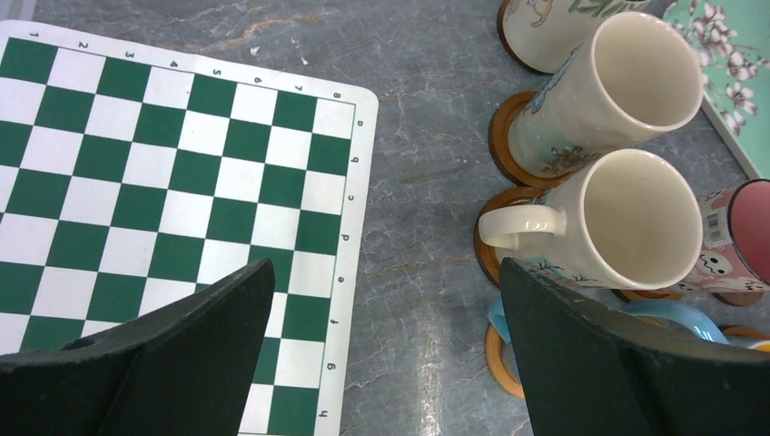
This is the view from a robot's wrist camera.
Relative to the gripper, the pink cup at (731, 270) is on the right.
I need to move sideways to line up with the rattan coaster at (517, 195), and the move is 127 mm to the right.
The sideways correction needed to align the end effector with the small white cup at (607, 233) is 176 mm to the right.
